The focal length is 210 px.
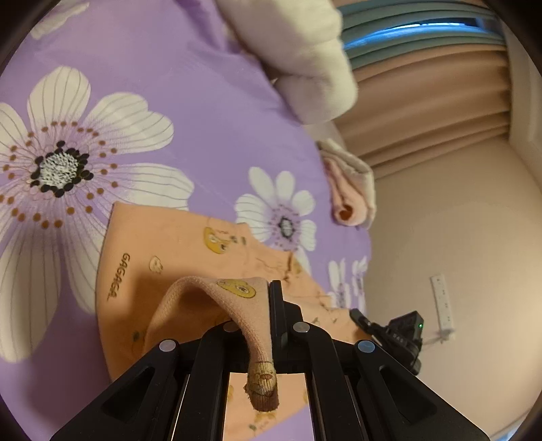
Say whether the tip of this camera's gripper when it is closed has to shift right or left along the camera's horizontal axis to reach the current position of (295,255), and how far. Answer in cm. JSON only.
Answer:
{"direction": "right", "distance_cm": 4.5}

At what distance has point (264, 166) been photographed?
355 millimetres

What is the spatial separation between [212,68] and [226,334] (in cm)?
36.1

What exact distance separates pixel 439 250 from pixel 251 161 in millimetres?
1267

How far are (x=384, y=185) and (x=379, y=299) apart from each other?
0.832 meters

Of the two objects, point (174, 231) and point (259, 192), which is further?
point (259, 192)

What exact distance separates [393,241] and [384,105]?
2.836ft

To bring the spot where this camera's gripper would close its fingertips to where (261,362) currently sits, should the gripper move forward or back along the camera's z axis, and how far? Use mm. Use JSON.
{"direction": "back", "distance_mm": 65}

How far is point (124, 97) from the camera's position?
14.0 cm

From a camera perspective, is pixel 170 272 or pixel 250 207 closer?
pixel 170 272

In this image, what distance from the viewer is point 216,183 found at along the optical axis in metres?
0.243

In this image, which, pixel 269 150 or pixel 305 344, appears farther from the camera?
pixel 269 150

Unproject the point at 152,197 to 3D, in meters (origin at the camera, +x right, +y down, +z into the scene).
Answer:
(-0.102, -0.030, 0.159)

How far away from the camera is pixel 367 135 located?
1164 mm

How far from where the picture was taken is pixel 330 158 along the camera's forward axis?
58.7cm

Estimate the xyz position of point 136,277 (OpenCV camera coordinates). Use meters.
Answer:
(-0.089, 0.030, 0.116)

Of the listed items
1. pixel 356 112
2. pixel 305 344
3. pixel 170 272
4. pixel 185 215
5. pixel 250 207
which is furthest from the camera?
pixel 356 112

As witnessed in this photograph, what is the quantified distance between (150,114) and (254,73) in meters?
0.228

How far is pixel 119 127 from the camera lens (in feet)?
0.445

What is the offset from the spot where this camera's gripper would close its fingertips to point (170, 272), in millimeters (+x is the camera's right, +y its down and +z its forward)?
(-74, -5, 11)

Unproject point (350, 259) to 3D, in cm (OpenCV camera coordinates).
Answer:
(27.3, 9.3, 67.2)

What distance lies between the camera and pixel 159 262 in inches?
5.37

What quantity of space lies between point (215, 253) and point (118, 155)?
12.9cm

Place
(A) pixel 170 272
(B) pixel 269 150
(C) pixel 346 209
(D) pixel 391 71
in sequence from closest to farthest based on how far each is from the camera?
(A) pixel 170 272 < (B) pixel 269 150 < (C) pixel 346 209 < (D) pixel 391 71

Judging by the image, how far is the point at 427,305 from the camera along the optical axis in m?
0.889

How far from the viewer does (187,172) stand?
0.665ft

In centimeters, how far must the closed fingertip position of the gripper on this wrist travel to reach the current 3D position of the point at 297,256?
25.1
